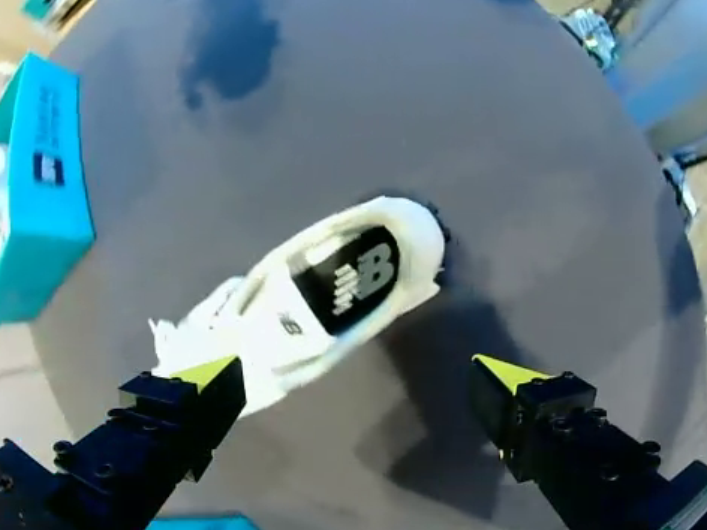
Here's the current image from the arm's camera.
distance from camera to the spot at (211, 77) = 29.3cm
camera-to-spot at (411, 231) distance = 15.7cm
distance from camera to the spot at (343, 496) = 27.4cm
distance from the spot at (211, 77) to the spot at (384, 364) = 35.9cm
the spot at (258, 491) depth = 28.7cm
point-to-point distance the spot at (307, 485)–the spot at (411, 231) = 29.4cm
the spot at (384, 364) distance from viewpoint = 26.8cm
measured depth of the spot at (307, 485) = 27.9cm
